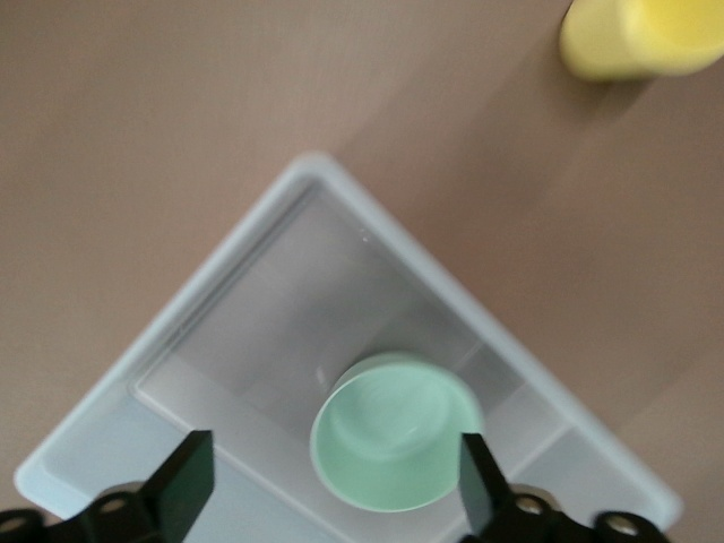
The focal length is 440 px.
Which half of the picture (right or left) would you mask so that the yellow cup at 612,39 disappears?
A) left
B) right
B
To move the yellow cup at 612,39 to the centre of the picture, should it be slid left or right?
A) left
B) right
A
